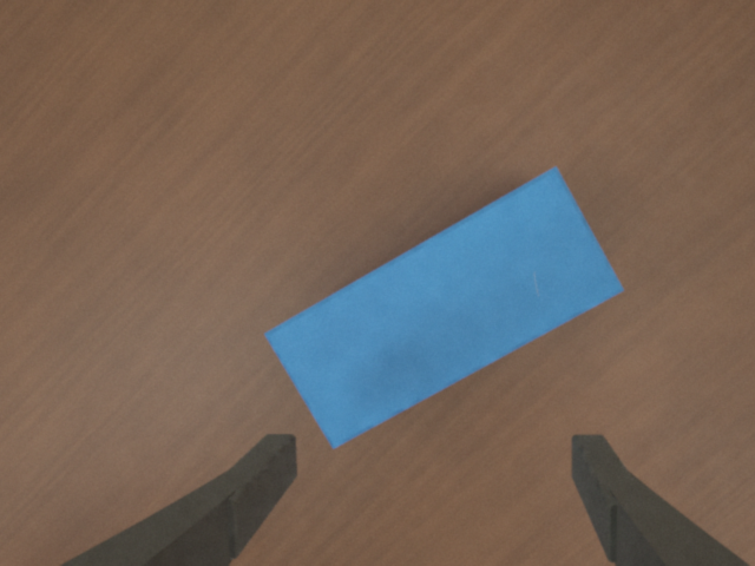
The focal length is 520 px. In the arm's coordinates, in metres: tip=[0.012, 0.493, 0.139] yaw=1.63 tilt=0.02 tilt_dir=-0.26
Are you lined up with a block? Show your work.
Block: pixel (445, 309)
Spot straight below the gripper: (446, 377)
Error right in the picture ≈ 0.002 m
Error up in the picture ≈ 0.034 m
Picture right, in the arm's axes = (cos(yaw), sin(yaw)) = (cos(1.63), sin(1.63)) = (-0.059, 0.998)
Picture up, in the arm's axes = (-sin(yaw), cos(yaw)) = (-0.998, -0.059)
Move = error right × picture right + error up × picture up = 0.002 × (-0.059, 0.998) + 0.034 × (-0.998, -0.059) = (-0.034, 0.000) m
Target = tip + move = (0.012, 0.493) + (-0.034, 0.000) = (-0.022, 0.493) m
Distance to move = √((-0.034)² + 0.000²) = 0.034 m
Lined up (within 0.02 m)? 0.034 ≥ 0.02, so no
